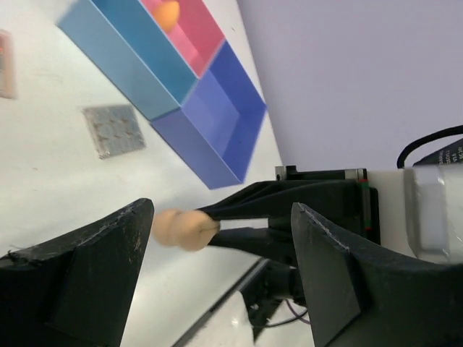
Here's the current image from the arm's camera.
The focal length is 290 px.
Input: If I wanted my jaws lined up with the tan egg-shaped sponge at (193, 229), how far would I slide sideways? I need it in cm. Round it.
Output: About 2 cm to the left.
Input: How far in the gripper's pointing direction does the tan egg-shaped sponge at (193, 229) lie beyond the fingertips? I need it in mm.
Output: Still 12 mm.
